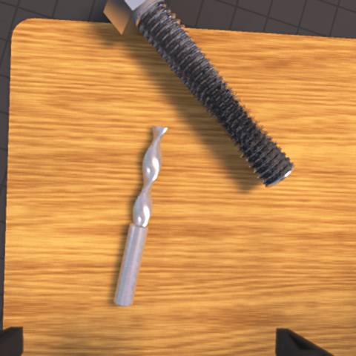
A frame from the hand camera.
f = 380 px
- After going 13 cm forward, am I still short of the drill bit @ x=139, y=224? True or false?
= False
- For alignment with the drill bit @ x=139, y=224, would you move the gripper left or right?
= left
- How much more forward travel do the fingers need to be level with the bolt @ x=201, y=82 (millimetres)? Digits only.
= 81
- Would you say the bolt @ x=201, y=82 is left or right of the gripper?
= right
